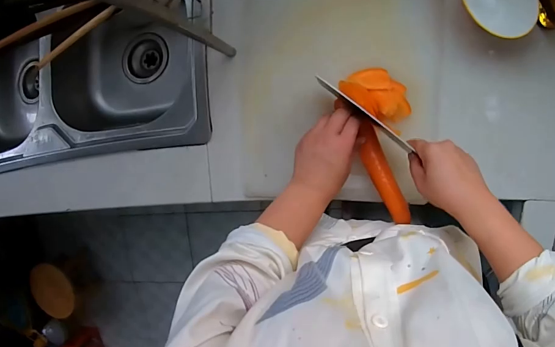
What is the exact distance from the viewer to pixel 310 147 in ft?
1.523

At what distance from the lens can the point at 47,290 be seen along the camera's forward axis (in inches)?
49.30

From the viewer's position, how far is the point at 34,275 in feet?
4.147

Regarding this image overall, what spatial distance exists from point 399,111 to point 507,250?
0.260m

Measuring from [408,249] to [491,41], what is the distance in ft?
1.285

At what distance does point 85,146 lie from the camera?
625 mm

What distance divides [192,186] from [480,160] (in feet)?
1.575

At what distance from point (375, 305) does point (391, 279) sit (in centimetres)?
3.5

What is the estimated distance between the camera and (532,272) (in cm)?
31.5

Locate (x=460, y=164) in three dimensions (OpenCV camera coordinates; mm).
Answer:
(210, -17, 401)

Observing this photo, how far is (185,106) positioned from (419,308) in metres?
0.467

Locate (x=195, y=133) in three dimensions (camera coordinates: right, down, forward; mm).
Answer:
(-132, -67, 595)

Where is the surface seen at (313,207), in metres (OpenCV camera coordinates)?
(0.042, 0.039, 0.438)

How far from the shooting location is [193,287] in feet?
1.179

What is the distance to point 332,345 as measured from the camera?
0.238 metres

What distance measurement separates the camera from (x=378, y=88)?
0.525m

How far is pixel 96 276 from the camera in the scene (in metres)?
1.468

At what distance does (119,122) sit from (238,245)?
0.426m
